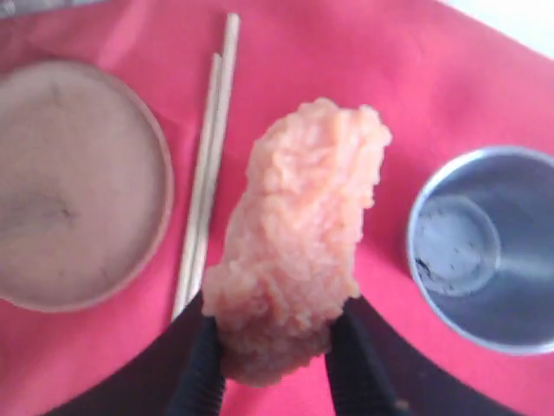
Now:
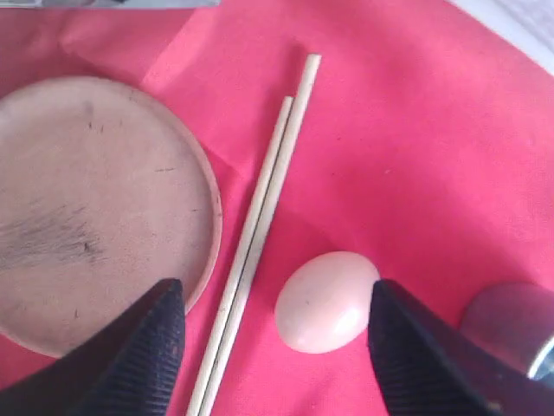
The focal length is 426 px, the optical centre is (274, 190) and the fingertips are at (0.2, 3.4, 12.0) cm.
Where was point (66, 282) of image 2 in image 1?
[51, 246]
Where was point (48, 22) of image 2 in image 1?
[17, 28]
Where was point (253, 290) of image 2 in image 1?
[211, 233]
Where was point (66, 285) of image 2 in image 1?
[52, 249]
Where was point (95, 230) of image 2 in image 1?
[70, 196]
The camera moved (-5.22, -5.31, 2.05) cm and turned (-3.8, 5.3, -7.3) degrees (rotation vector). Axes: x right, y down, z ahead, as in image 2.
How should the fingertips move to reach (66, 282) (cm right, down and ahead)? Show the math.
Same point in image 1: (51, 246)
Lens distortion: small
Without the rotation = (51, 246) rotated by (3.8, -5.3, 7.3) degrees = (-5, 187)
Parallax in y = 187 - 282 = -95 px
Pixels from centre = 187 - 190 = -3 px
Depth = (focal length * move down - pixels from centre * move ahead) / parallax = (426 * (-5.31) - (-3) * 2.05) / (-95) = (-2262.06 - (-6.15)) / (-95) = -2255.91 / (-95) = 23.7 cm
Right of the camera = (x - centre x) * depth / focal length = (66 - 274) * 23.7 / 426 = -11.6 cm
Down from the camera = (y - centre y) * depth / focal length = (282 - 190) * 23.7 / 426 = 5.1 cm
From the fingertips = (right, down, depth) - fingertips = (-11.6, 5.1, 23.7) - (0.2, 3.4, 12.0) = (-11.8, 1.7, 11.7) cm
Is that point where the fingertips would close? no
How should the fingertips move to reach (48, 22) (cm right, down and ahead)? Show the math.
Same point in image 1: (17, 28)
Lens distortion: small
Without the rotation = (17, 28) rotated by (3.8, -5.3, 7.3) degrees = (-22, -54)
Parallax in y = -54 - 22 = -76 px
Pixels from centre = -54 - 190 = -244 px
Depth = (focal length * move down - pixels from centre * move ahead) / parallax = (426 * (-5.31) - (-244) * 2.05) / (-76) = (-2262.06 - (-500.2)) / (-76) = -1761.86 / (-76) = 23.2 cm
Right of the camera ~ -12.2 cm
Down from the camera ~ -9.0 cm
From the fingertips = (right, down, depth) - fingertips = (-12.2, -9.0, 23.2) - (0.2, 3.4, 12.0) = (-12.4, -12.4, 11.2) cm
Is that point where the fingertips would close? no
